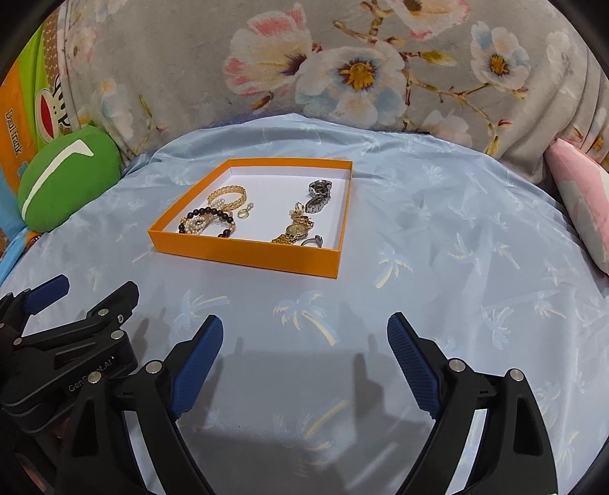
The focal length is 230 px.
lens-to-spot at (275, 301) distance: 18.4 cm
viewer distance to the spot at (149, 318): 16.7 cm
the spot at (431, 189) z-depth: 29.7 cm
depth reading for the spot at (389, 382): 12.8 cm
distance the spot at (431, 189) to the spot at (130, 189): 54.4 cm
